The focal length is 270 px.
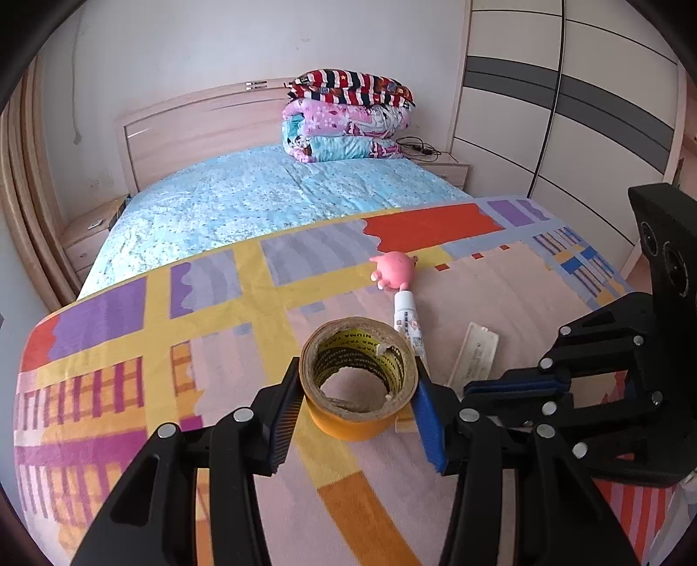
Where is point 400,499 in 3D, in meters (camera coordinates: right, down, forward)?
(0.023, 0.101, 0.104)

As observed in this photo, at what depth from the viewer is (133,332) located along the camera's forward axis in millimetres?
151

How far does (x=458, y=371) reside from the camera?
154 millimetres

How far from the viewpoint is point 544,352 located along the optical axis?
6.69 inches

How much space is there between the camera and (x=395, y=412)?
0.292ft

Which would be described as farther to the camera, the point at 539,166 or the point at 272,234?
the point at 539,166

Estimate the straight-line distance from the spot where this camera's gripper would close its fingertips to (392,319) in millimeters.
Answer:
62

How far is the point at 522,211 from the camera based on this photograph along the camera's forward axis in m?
0.341

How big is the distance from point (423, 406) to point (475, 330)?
0.104 meters

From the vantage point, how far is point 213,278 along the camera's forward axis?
195mm

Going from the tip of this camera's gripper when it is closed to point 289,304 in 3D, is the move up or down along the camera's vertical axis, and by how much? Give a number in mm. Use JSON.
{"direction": "up", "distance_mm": 30}

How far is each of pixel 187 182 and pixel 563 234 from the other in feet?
4.828

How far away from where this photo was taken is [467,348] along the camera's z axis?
6.46 inches

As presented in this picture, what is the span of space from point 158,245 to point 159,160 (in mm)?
974

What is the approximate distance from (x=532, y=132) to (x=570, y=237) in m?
1.587

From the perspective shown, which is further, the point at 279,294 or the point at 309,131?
the point at 309,131

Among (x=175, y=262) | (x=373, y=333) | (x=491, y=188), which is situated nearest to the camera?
(x=373, y=333)

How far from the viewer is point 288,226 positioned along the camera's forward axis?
72.2 cm

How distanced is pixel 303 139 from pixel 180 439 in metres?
1.411

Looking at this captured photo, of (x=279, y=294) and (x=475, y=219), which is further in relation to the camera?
(x=475, y=219)

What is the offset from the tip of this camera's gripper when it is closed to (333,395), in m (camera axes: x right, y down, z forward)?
(-0.012, 0.020, 0.013)

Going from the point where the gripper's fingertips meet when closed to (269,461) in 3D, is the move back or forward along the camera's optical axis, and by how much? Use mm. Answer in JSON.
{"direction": "back", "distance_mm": 66}

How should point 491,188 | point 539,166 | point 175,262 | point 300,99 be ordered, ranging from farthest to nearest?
point 491,188 → point 539,166 → point 300,99 → point 175,262

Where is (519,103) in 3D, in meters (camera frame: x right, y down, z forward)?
(1.116, -1.321, 1.188)

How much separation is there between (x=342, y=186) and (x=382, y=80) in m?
0.754

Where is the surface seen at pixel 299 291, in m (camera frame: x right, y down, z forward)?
(-0.042, -0.005, 0.194)

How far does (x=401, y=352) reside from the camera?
10.6 cm
